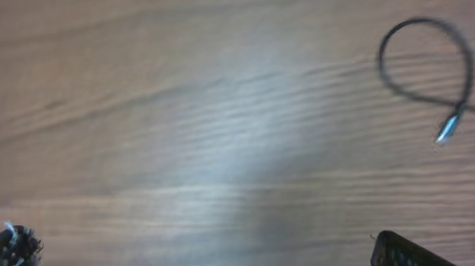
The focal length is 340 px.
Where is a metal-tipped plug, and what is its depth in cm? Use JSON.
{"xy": [450, 124], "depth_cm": 35.7}
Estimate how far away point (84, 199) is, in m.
0.41
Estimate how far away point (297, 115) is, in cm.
38.2
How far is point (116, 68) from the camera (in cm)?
41.8
